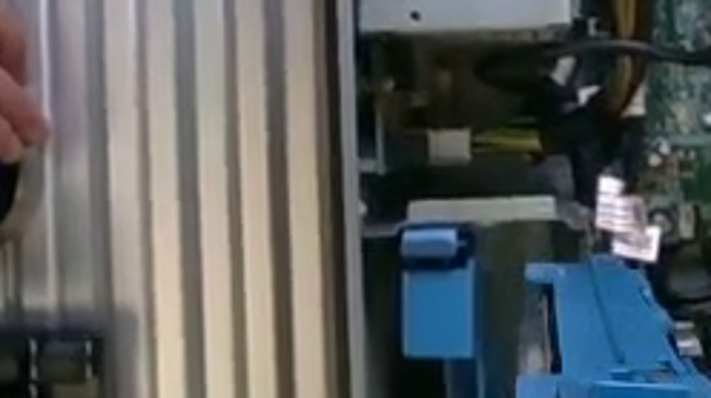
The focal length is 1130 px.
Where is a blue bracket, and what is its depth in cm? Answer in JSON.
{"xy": [442, 304], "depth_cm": 34.0}
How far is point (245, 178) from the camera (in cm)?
50.4
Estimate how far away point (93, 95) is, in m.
0.509
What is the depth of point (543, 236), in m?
0.346
